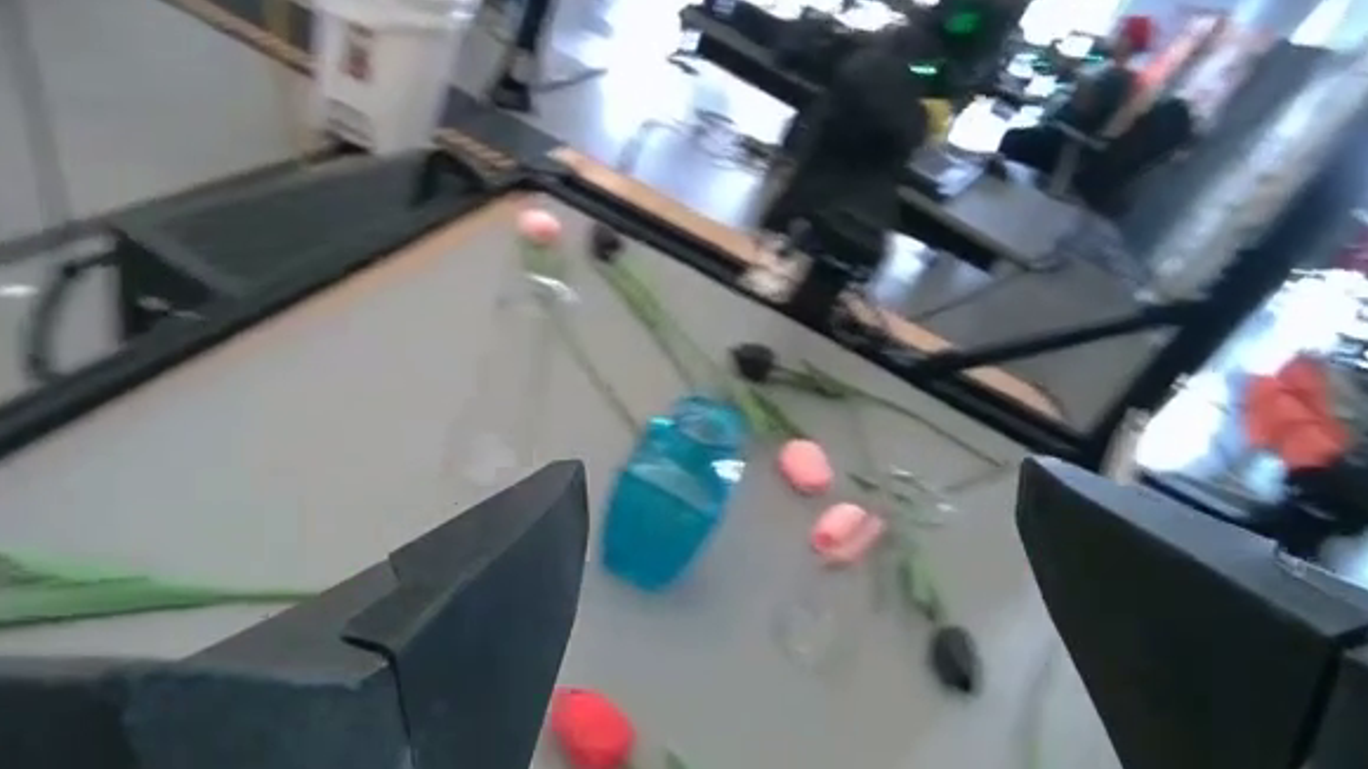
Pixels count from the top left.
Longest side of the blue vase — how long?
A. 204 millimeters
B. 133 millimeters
B.
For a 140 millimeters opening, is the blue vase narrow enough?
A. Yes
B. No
A.
